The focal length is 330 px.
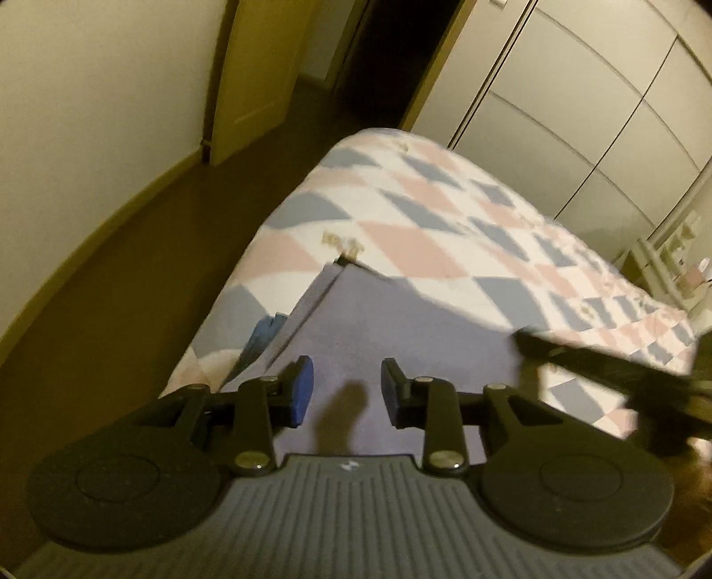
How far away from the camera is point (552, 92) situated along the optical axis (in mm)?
1397

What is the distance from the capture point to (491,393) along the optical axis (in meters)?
0.09

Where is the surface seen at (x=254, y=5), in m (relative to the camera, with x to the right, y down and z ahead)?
(-0.474, -1.372, 1.152)

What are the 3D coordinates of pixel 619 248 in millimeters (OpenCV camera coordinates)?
(2030, -268, 1889)

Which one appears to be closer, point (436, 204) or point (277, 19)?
point (436, 204)

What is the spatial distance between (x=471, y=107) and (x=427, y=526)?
202.1cm

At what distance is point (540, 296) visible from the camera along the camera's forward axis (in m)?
0.69

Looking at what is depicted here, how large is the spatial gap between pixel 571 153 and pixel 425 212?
5.328 ft

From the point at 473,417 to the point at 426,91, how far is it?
6.394 feet

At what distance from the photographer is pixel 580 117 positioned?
1.43 metres

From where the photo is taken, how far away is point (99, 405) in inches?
31.42

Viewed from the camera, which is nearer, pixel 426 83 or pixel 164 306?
pixel 164 306

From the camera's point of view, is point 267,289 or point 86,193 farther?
point 86,193

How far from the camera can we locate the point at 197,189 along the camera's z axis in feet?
5.11

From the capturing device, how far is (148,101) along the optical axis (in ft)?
3.56

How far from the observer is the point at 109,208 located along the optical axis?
1.16 m

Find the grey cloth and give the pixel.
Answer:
[401,339]

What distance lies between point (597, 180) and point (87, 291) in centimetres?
280.3
